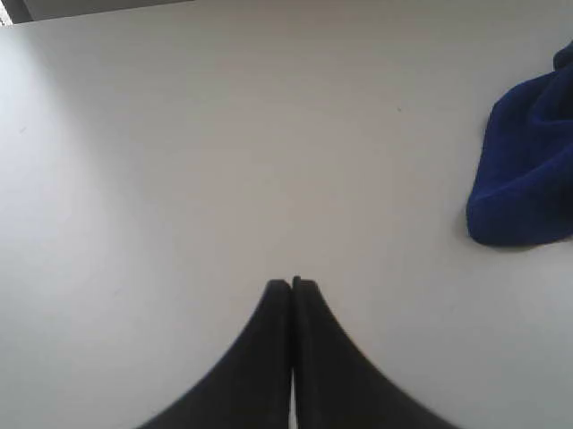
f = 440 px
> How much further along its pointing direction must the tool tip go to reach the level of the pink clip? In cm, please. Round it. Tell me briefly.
I can't spot any pink clip.
